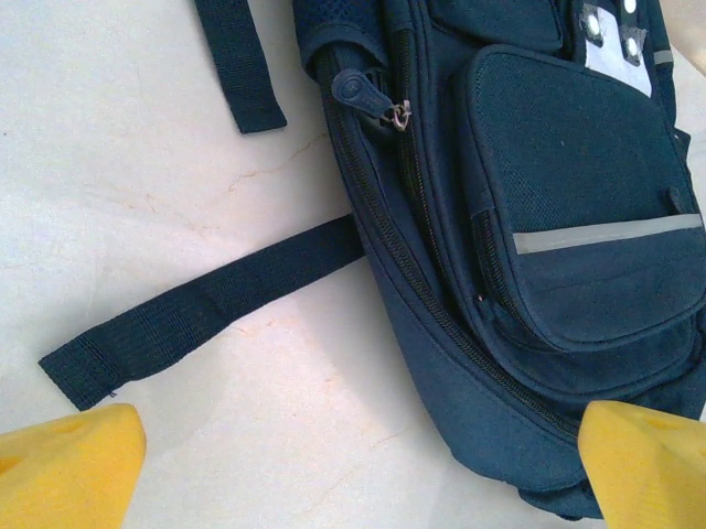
(1) Right or left — which way should the gripper go to line up with the bag @ [511, 149]?
Solution: right
(2) I need the zipper @ [346, 142] at the bag @ [511, 149]. Do I move it left or right in the picture?
Solution: right
